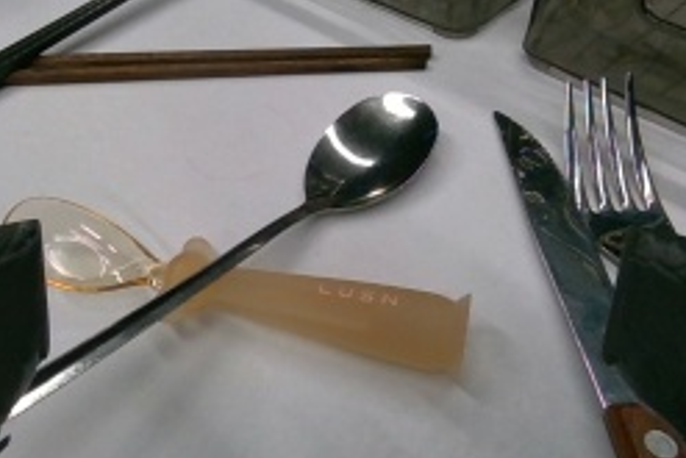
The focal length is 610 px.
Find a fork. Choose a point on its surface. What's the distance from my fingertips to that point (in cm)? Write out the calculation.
Where the fingertips would meet: pixel (311, 232), depth ~ 11.2 cm
Fork: pixel (609, 176), depth ~ 17.9 cm
Forward = object depth - fingertip depth = 17.9 - 11.2 = 6.7 cm
Right of the fingertips ~ 9.5 cm
Down from the fingertips ~ -1.3 cm
Straight-line distance = sqrt(forward**2 + right**2 + down**2) = sqrt(6.7**2 + 9.5**2 + (-1.3)**2) = 11.7 cm
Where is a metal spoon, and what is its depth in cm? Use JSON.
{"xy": [373, 151], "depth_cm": 18.9}
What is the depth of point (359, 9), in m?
0.259
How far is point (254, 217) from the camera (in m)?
0.185
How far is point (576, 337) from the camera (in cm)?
14.6
